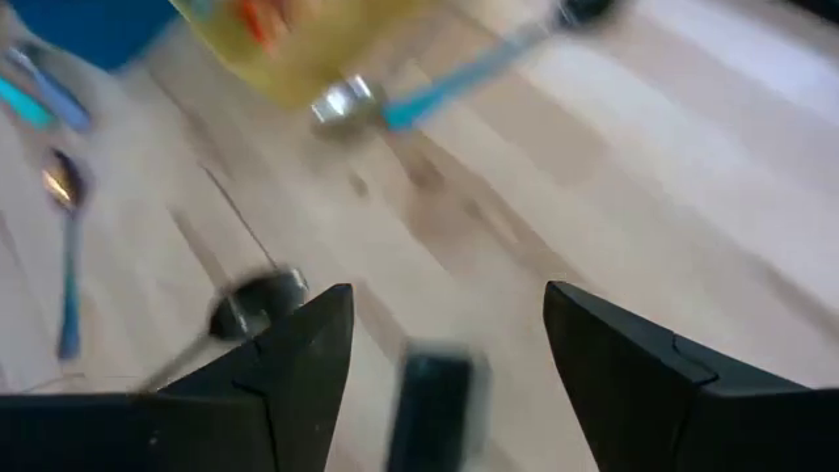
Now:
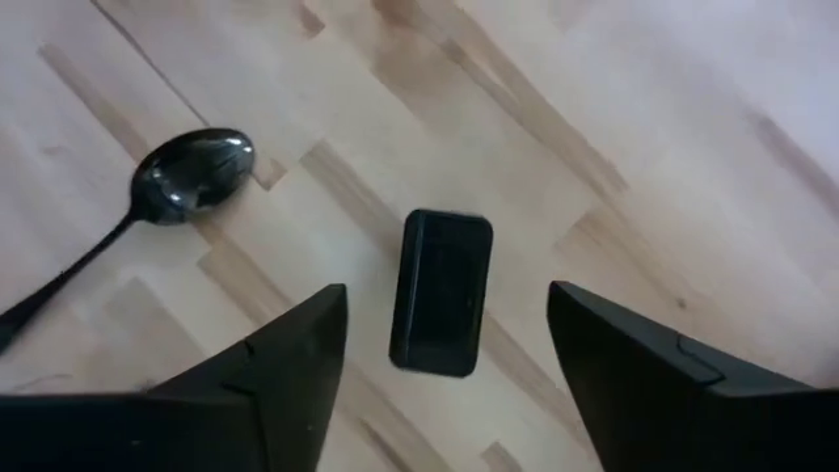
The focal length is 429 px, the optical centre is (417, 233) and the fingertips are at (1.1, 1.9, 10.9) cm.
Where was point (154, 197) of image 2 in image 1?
[225, 321]
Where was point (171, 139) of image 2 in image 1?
[248, 283]
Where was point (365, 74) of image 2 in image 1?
[401, 231]
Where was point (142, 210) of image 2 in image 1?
[215, 330]
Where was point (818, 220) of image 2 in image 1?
out of view
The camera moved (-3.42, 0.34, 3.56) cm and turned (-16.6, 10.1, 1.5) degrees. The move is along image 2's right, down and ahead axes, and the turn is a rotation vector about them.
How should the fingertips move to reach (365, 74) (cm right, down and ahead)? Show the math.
In image 1: (401, 231)
Lens distortion: small
Without the rotation = (401, 231) rotated by (16.6, -10.1, -1.5) degrees = (319, 103)
Disparity in x = 319 − 365 = -46 px
Pixels from centre = 319 − 417 = -98 px
Depth = (focal length × move right − pixels from centre × move ahead) / disparity = (429 × (-3.42) − (-98) × 3.56) / (-46) = (-1467.18 − (-348.88)) / (-46) = -1118.3 / (-46) = 24.3 cm
Right of the camera = (x − centre x) × depth / focal length = (365 − 417) × 24.3 / 429 = -2.9 cm
Down from the camera = (y − centre y) × depth / focal length = (74 − 233) × 24.3 / 429 = -9.0 cm
Offset = (right, down, depth) − fingertips = (-2.9, -9.0, 24.3) − (1.1, 1.9, 10.9) = (-4.0, -10.9, 13.4) cm
Would closing now pinch that exact spot? no
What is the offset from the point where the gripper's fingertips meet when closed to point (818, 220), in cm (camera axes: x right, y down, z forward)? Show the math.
In image 1: out of view, so can't triangulate
Depth ≈ 21.6 cm
Right of the camera ≈ 20.6 cm
Down from the camera ≈ -0.6 cm
Offset = (right, down, depth) − fingertips = (20.6, -0.6, 21.6) − (1.1, 1.9, 10.9) = (19.5, -2.5, 10.7) cm
Would closing now pinch that exact spot? no
